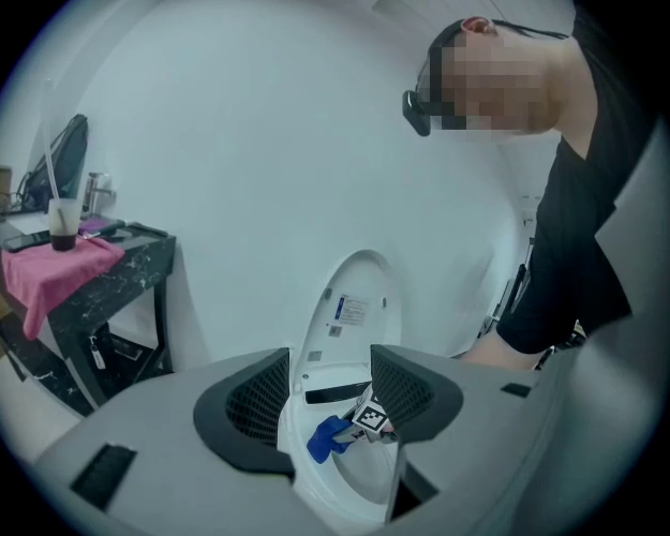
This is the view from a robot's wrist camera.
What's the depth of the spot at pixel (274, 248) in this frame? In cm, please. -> 58.5 centimeters.
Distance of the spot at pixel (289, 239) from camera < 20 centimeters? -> No.
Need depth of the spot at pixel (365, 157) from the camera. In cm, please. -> 59.6 centimeters.
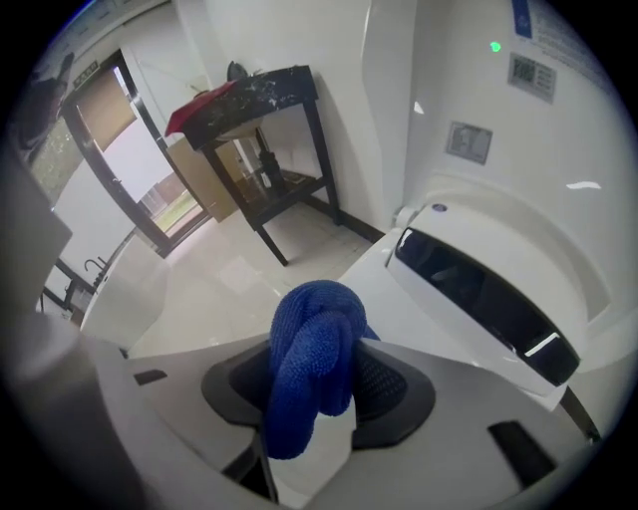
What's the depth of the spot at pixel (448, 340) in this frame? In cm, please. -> 12.8 centimeters.
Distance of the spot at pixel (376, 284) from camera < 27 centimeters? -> Yes.
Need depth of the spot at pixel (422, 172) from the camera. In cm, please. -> 16.9 centimeters.
